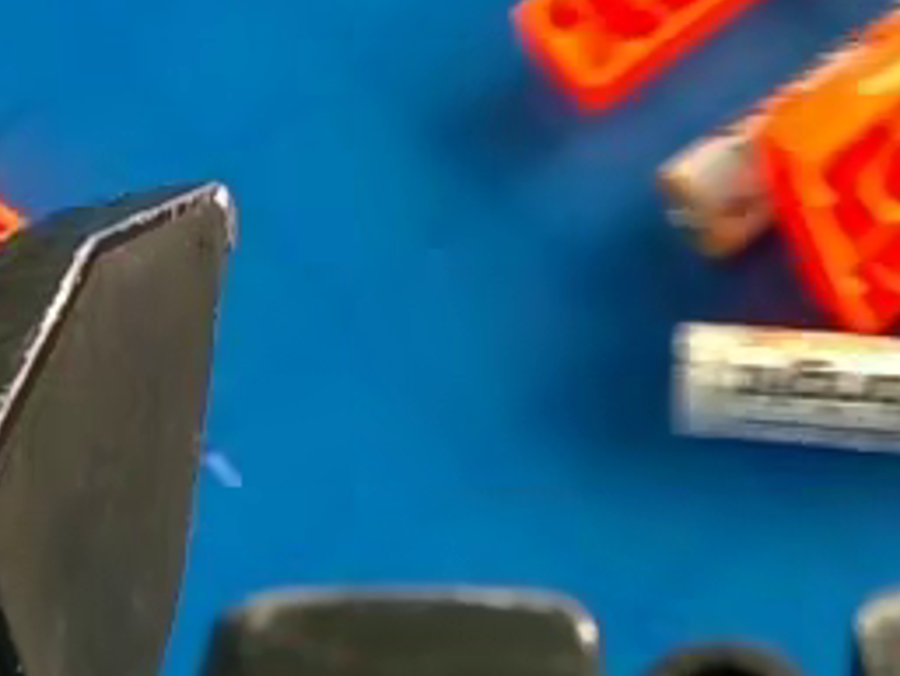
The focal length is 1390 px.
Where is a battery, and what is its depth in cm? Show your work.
Pixel: (744, 383)
Opposite edges: (880, 451), (889, 339)
Apparent size = √((889 - 880)² + (451 - 339)²) = 112 px
True size ≈ 1.4 cm
Depth = focal length × true size / apparent size = 1390 × 1.4 / 112 = 17.4 cm
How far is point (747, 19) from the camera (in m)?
0.203
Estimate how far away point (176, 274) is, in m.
0.093
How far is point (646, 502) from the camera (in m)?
0.181
